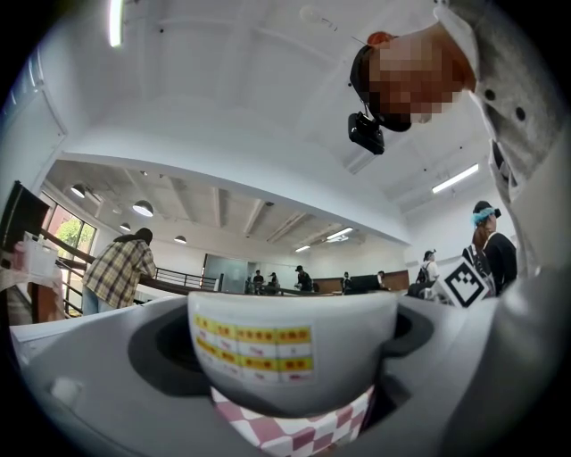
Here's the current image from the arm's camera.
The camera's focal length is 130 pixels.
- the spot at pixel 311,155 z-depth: 255 centimeters
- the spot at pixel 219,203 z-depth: 485 centimeters
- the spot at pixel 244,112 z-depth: 211 centimeters
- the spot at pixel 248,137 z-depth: 200 centimeters
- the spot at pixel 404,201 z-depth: 380 centimeters
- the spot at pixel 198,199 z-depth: 476 centimeters
